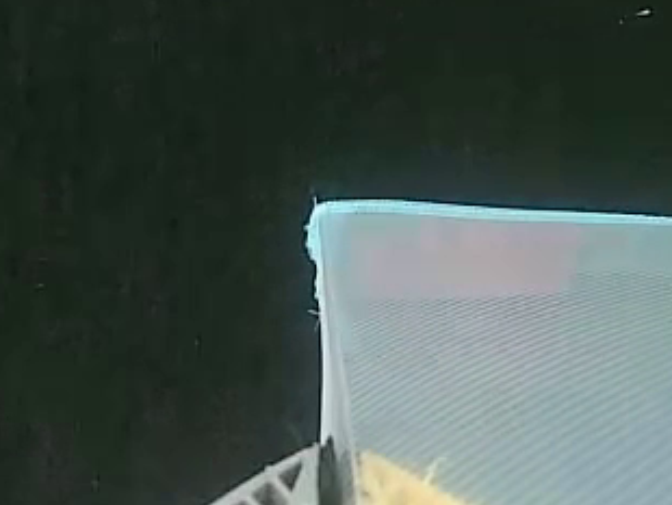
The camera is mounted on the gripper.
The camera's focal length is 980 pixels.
distance camera the surface at x=272, y=3
I need it in cm. Digits only.

36.1

Distance of the surface at x=655, y=141 from the lens (cm)? Digits only.

32.1

Let me know the depth of the surface at x=434, y=150. I need it in cm. Digits only.

34.5

Estimate depth: the surface at x=113, y=395. I need it in cm. Digits only.

35.2

